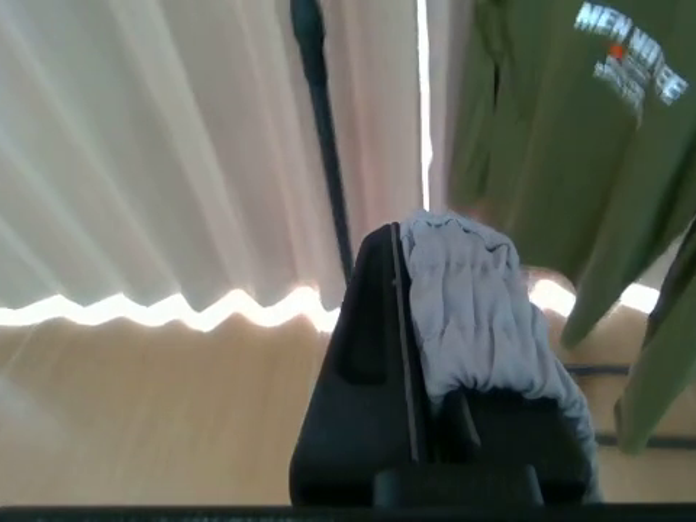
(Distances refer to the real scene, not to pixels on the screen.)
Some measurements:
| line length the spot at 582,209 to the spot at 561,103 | 5.2in |
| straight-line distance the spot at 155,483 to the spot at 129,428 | 6.2in |
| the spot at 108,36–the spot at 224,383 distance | 29.0in |
